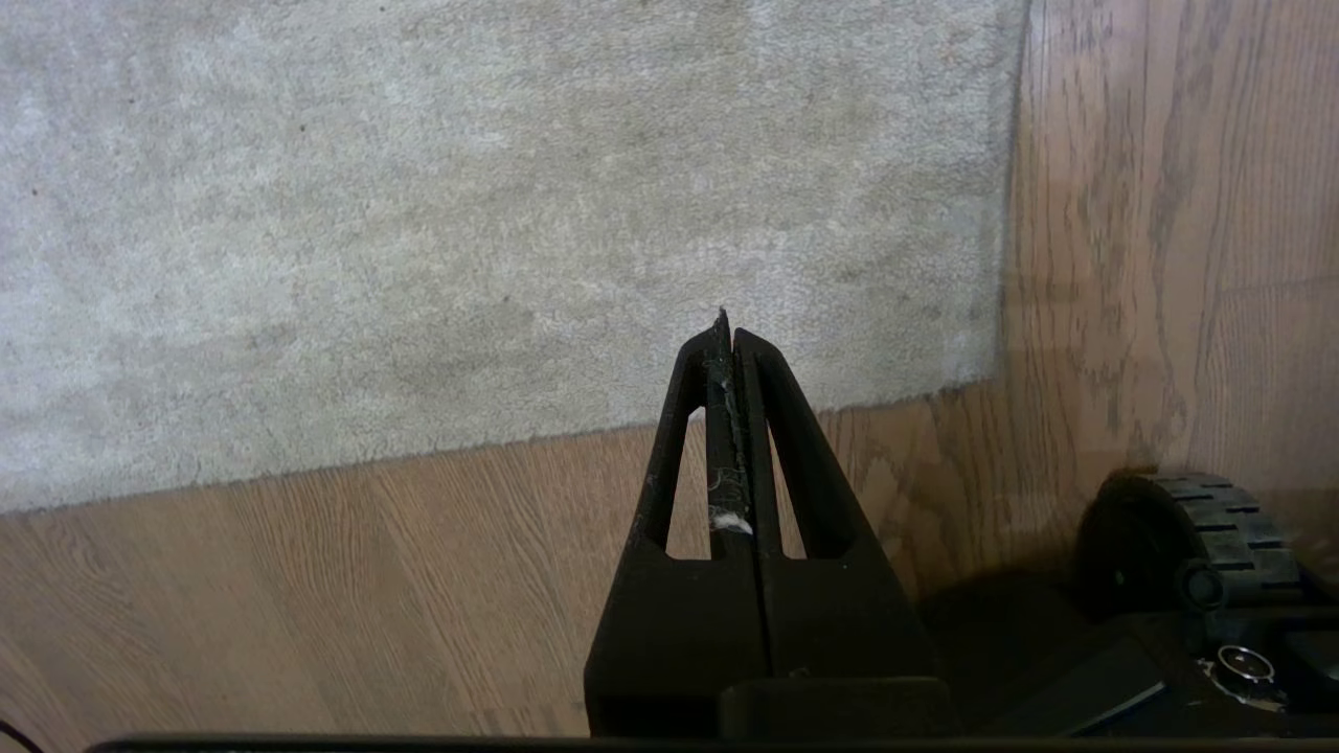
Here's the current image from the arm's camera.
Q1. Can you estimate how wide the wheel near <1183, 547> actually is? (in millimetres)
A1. My estimate is 89 mm.

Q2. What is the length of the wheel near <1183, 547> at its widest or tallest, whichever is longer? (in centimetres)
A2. I make the wheel near <1183, 547> about 13.3 cm.

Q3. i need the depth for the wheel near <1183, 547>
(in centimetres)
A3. About 42.7 cm.

